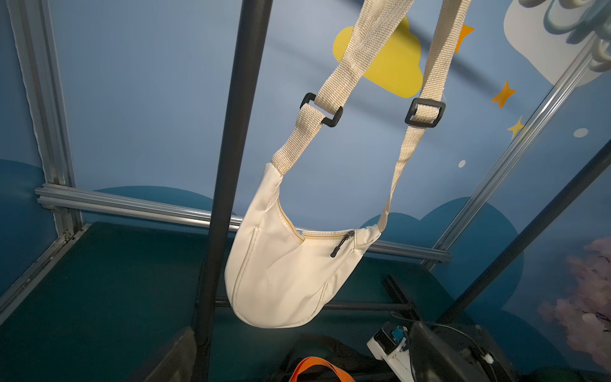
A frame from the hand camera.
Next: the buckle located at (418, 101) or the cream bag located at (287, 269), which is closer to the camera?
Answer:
the buckle
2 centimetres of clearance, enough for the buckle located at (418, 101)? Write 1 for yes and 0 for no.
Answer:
0
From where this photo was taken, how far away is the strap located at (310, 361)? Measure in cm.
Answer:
approx. 37.6 centimetres
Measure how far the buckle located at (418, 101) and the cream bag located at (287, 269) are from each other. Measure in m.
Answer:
approx. 0.244 metres
